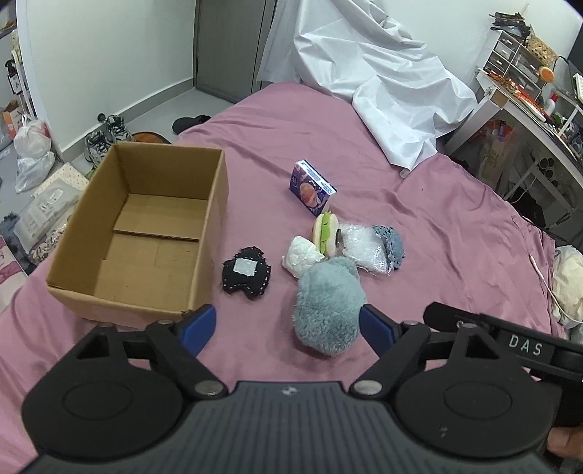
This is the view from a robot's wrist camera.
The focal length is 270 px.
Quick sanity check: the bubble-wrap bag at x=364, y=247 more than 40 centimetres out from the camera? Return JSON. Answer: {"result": false}
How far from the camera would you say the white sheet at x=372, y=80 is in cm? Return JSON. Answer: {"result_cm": 59.3}
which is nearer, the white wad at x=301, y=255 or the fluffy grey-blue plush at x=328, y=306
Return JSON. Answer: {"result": "fluffy grey-blue plush"}
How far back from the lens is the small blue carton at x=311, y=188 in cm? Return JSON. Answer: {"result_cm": 36.1}
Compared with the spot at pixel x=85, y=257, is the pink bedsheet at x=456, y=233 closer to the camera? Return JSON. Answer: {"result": false}
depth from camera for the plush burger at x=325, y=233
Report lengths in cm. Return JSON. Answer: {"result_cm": 31.5}
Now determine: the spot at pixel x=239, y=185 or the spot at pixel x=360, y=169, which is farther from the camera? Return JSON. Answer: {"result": "spot at pixel x=360, y=169"}
